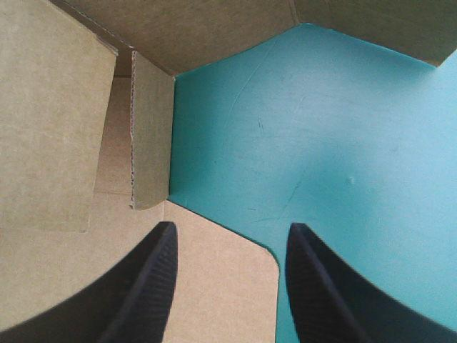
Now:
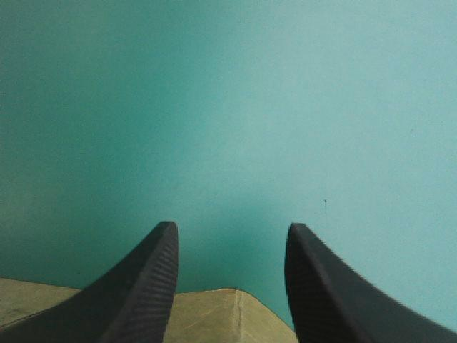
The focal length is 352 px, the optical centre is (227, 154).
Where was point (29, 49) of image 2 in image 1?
out of view
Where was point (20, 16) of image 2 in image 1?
out of view
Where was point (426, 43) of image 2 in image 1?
out of view
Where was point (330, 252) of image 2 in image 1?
on the gripper
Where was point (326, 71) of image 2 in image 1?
out of view
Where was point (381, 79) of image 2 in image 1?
out of view
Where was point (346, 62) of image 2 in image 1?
out of view
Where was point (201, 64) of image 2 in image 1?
out of view
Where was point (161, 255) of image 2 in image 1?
on the gripper
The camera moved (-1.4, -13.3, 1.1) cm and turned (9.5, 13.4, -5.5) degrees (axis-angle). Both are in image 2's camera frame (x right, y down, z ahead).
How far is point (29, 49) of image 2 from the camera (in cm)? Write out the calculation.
In image 1: out of view, so can't triangulate
Estimated depth ≈ 30.6 cm
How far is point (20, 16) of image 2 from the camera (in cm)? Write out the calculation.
In image 1: out of view, so can't triangulate
Estimated depth ≈ 31.2 cm
